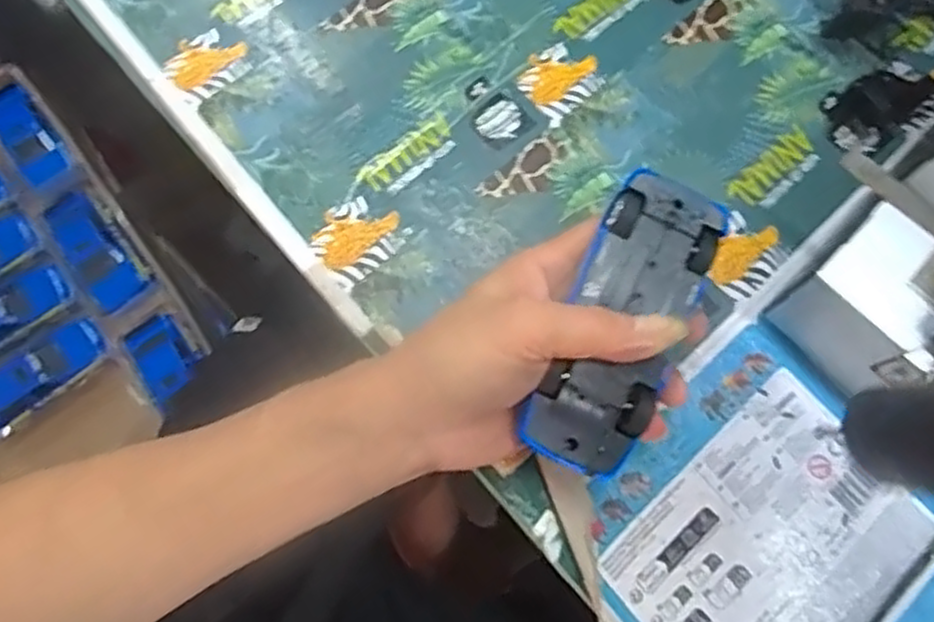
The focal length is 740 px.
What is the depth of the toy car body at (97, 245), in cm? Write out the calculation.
Opposite edges: (57, 201), (133, 300)
Physical size ~ 11.9 cm
Size in the image = sqrt((133 - 57)**2 + (300 - 201)**2) = 125 px
Depth = focal length * physical size / size in the image = 740 * 11.9 / 125 = 70.4 cm
